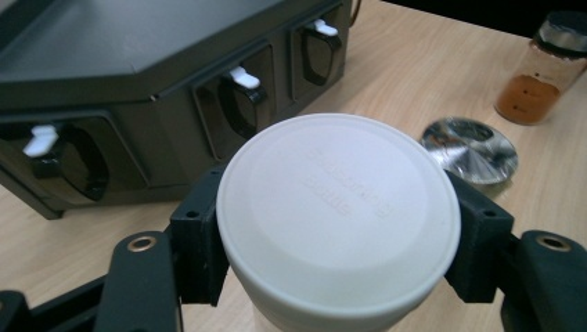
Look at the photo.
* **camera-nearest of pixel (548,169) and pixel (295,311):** pixel (295,311)
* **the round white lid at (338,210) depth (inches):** 3.0
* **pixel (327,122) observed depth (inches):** 3.8
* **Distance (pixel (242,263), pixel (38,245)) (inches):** 13.2
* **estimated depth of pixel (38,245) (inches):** 11.5
